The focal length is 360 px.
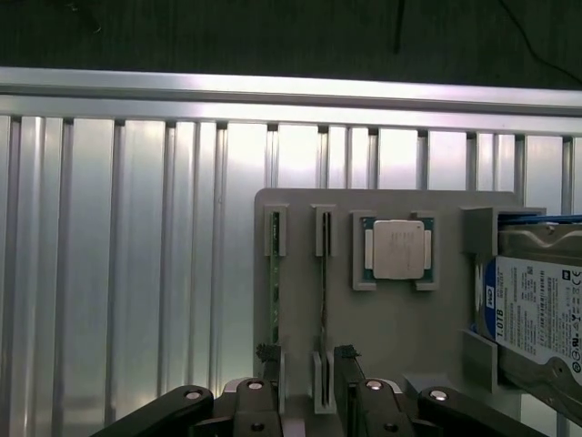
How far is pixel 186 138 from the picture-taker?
11.01 inches

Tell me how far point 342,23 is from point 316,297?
113.7cm

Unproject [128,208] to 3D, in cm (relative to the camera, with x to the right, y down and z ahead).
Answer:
(-12.5, -1.1, 27.7)

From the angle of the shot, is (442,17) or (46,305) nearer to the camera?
(46,305)

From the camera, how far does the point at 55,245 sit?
0.898 ft

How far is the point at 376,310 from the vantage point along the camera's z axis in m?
0.272

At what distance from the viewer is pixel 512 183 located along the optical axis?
28.6cm

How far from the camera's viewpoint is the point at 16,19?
3.645ft

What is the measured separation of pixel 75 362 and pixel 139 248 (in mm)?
101

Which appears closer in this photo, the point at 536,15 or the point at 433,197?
the point at 433,197

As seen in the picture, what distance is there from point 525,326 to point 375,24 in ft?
3.901

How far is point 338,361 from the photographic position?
0.137 m

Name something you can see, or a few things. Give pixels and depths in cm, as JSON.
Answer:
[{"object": "grey holder", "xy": [382, 319], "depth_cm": 27.2}, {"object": "table", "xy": [137, 256], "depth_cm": 27.6}, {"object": "hard drive", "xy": [536, 310], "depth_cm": 20.5}, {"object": "ram", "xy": [323, 283], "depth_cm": 26.0}]

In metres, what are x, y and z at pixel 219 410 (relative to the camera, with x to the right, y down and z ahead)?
(-0.020, 0.054, 0.103)

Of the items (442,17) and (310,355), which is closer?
(310,355)

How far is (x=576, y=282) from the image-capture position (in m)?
0.178

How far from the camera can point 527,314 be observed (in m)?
0.212

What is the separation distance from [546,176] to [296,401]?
0.876ft
